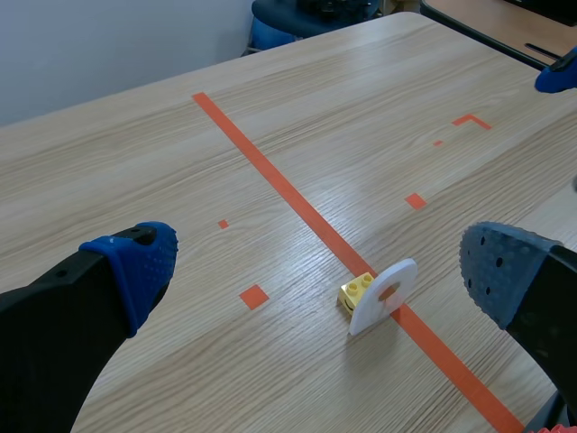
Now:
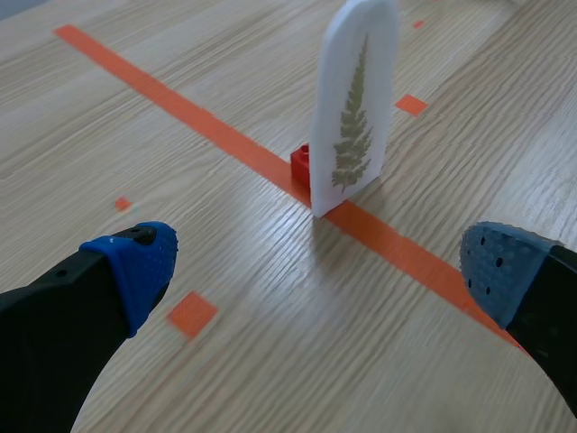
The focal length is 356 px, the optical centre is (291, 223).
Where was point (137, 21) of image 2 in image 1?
[248, 99]
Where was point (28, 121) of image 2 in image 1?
[172, 157]
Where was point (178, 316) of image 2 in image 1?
[246, 296]
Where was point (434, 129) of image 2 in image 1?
[425, 221]
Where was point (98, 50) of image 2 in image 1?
[220, 116]
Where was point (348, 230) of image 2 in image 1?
[352, 272]
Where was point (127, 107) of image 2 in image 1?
[233, 162]
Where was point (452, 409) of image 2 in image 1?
[383, 382]
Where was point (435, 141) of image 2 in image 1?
[423, 229]
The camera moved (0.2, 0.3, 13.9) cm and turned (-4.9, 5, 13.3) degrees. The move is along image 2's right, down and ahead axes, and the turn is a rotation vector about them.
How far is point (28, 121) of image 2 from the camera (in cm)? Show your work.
In image 1: (172, 157)
Lens distortion: small
Without the rotation = (172, 157) rotated by (4.9, -5, -13.3) degrees = (118, 157)
Shift in x = 118 − 28 = 90 px
Pixels from centre = 118 − 291 = -173 px
Depth = (focal length × move right − pixels from centre × move ahead) ÷ shift = (356 × 0.2 − (-173) × 13.9) ÷ 90 = (71.2 − (-2404.7)) ÷ 90 = 2475.9 ÷ 90 = 27.5 cm
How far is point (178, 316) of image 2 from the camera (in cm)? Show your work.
In image 1: (246, 296)
Lens distortion: small
Without the rotation = (246, 296) rotated by (4.9, -5, -13.3) degrees = (230, 278)
Shift in x = 230 − 178 = 52 px
Pixels from centre = 230 − 291 = -61 px
Depth = (focal length × move right − pixels from centre × move ahead) ÷ shift = (356 × 0.2 − (-61) × 13.9) ÷ 52 = (71.2 − (-847.9)) ÷ 52 = 919.1 ÷ 52 = 17.7 cm
